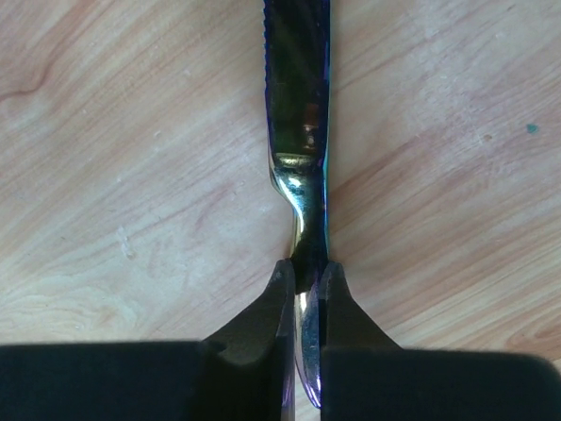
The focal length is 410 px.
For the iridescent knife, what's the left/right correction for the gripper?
4 mm to the left
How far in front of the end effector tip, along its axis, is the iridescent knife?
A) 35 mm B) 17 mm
A) 35 mm
